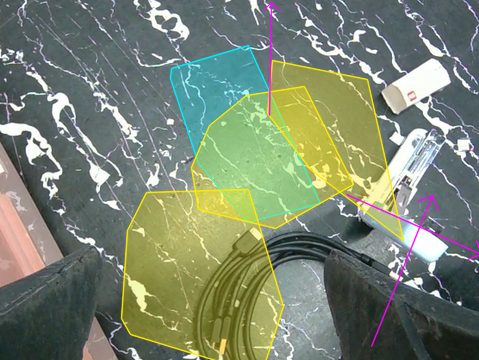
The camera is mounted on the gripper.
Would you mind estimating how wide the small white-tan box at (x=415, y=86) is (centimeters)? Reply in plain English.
That'd be about 2.7 cm.
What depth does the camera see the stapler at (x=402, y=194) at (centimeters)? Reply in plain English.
It's about 31.6 cm away.
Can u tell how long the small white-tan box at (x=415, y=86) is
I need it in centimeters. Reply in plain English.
6.1 cm.
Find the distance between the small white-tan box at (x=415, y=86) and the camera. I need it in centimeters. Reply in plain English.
Roughly 34.0 cm from the viewpoint.
